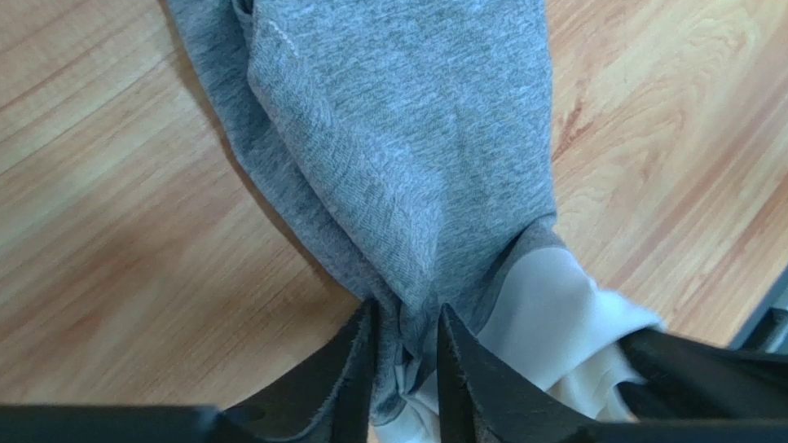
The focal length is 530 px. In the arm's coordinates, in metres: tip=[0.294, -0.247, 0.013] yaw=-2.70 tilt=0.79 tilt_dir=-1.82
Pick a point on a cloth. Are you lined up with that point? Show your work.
Cloth: at (369, 54)
Spot straight below the gripper: (404, 317)
Offset right in the picture ≈ -0.015 m
Offset up in the picture ≈ 0.068 m
Picture right, in the arm's axes = (cos(yaw), sin(yaw)) = (cos(-2.70), sin(-2.70)) = (-0.904, -0.427)
Picture up, in the arm's axes = (-sin(yaw), cos(yaw)) = (0.427, -0.904)
Move = offset right × picture right + offset up × picture up = -0.015 × (-0.904, -0.427) + 0.068 × (0.427, -0.904) = (0.043, -0.055) m
Target = tip + move = (0.294, -0.247) + (0.043, -0.055) = (0.337, -0.302) m
Length of the move = √(0.043² + (-0.055)²) = 0.070 m
Lined up (within 0.02 m)? 0.070 ≥ 0.02, so no
